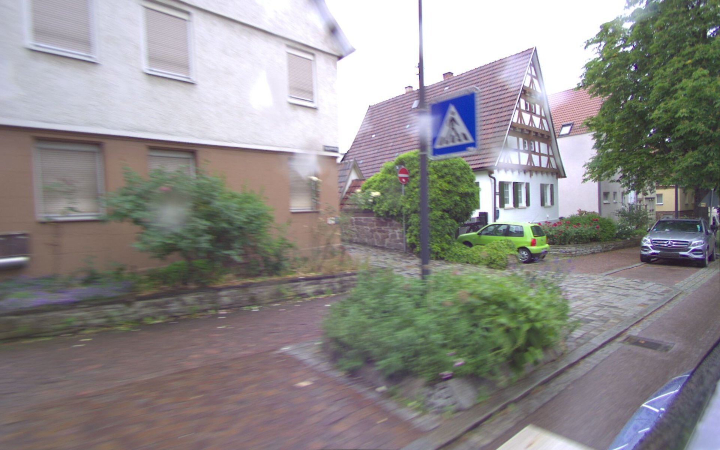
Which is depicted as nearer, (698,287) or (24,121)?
(24,121)

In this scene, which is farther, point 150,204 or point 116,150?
point 116,150

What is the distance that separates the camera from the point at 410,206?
13649 millimetres

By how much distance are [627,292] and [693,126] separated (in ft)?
35.4

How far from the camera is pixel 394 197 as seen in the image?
14113mm

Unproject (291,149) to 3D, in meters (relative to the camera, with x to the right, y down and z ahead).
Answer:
(-1.57, -1.69, 9.21)

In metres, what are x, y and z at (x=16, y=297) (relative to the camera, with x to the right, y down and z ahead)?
(-4.27, 0.93, 4.69)

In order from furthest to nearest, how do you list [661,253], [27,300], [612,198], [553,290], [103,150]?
1. [612,198]
2. [661,253]
3. [553,290]
4. [103,150]
5. [27,300]

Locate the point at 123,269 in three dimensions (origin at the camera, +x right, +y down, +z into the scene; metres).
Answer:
(-4.13, 0.83, 6.63)

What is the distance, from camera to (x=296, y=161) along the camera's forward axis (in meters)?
9.60

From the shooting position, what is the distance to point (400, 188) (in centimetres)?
1437

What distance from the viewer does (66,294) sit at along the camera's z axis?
16.3 feet

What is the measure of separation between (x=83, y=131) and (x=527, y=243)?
13387mm

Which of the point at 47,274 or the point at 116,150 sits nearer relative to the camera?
the point at 47,274

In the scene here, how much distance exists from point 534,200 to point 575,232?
12.1 ft

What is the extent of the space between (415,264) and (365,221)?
4.67 meters

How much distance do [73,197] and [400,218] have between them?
403 inches

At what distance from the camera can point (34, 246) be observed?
19.2 feet

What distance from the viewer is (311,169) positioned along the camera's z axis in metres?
9.91

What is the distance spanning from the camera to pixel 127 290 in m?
5.64

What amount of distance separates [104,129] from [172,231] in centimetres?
286

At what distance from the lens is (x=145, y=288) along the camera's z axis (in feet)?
18.9

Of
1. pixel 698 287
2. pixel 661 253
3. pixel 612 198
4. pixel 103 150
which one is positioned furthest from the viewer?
pixel 612 198
